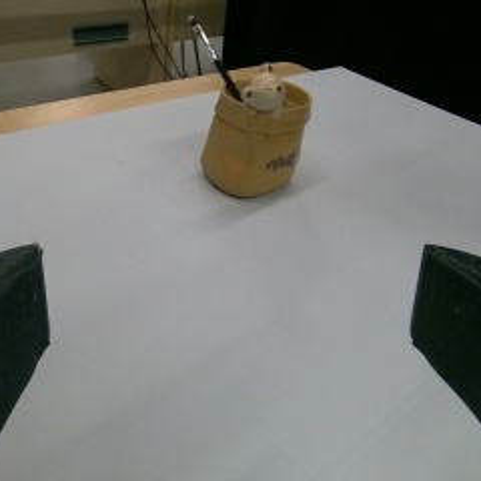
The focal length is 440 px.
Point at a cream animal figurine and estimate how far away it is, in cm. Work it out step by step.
Position in the image: (263, 95)
Edge pixels: (251, 113), (279, 79)
Size in the image = √((279 - 251)² + (113 - 79)²) = 44 px
Real size ≈ 3.0 cm
Distance = focal length × real size / size in the image = 440 × 3.0 / 44 = 30.0 cm
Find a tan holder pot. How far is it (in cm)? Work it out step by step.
Position in the image: (251, 155)
Edge pixels: (211, 127), (299, 148)
Size in the image = √((299 - 211)² + (148 - 127)²) = 90 px
Real size ≈ 7.4 cm
Distance = focal length × real size / size in the image = 440 × 7.4 / 90 = 36.2 cm
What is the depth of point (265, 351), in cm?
25.0
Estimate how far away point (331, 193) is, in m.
0.39
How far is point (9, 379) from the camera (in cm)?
7.8
